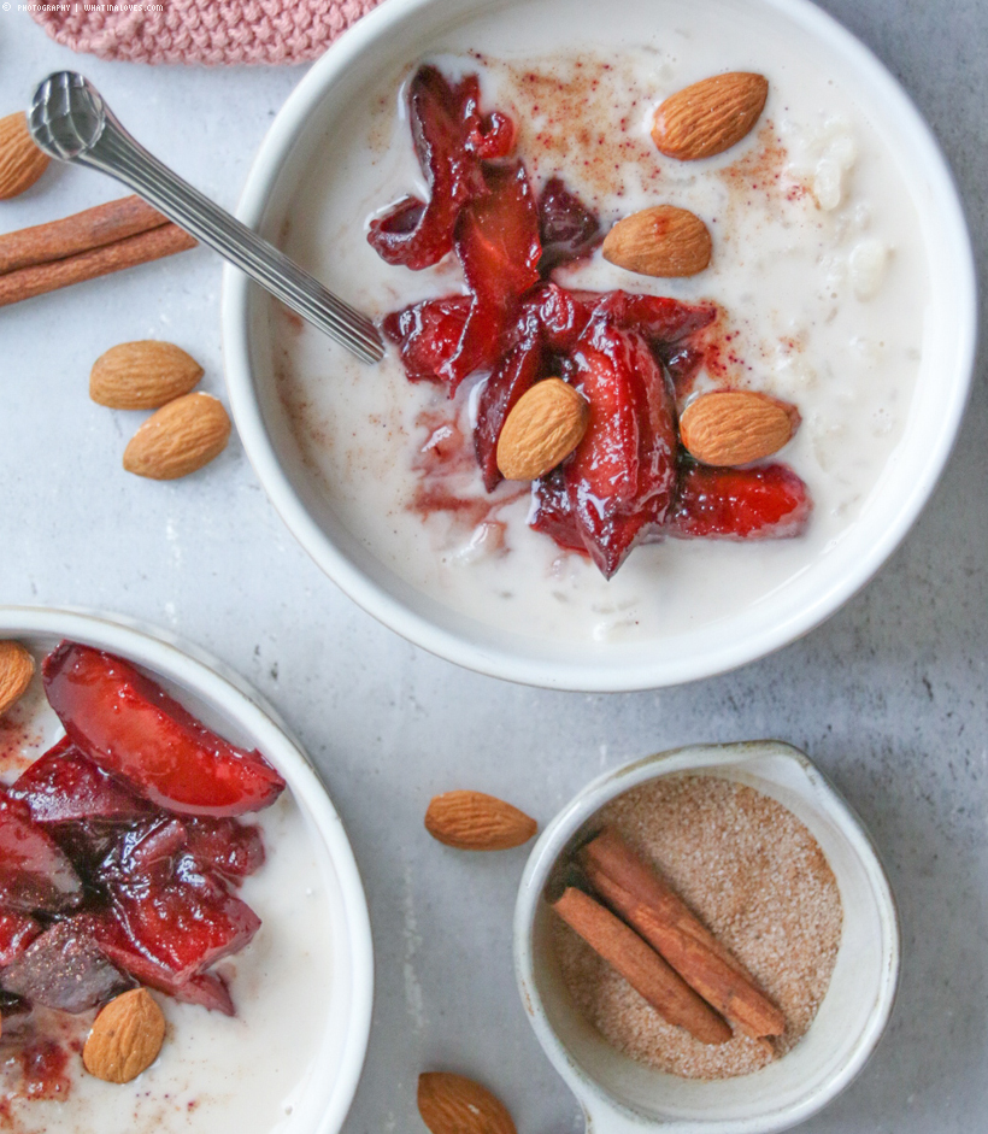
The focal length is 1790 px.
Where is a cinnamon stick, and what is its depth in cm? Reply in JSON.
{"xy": [677, 934], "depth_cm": 40.4}
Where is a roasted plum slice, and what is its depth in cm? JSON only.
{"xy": [615, 450], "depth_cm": 34.5}
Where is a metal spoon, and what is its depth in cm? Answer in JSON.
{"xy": [182, 204], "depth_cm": 32.1}
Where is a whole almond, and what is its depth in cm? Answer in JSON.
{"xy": [736, 427], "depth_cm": 34.3}
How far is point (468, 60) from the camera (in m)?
0.349
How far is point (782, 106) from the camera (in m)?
0.349
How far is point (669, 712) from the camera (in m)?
0.411
